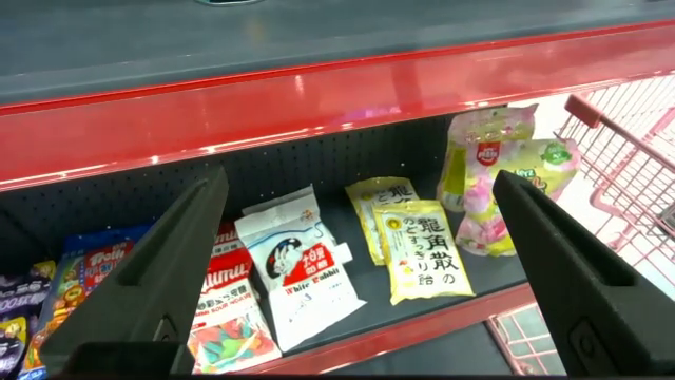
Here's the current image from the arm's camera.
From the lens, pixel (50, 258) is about 587 mm away.
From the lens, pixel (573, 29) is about 234 mm away.
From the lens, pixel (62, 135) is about 177 mm away.
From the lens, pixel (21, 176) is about 178 mm away.
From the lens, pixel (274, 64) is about 194 mm away.
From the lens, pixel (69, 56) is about 206 mm away.
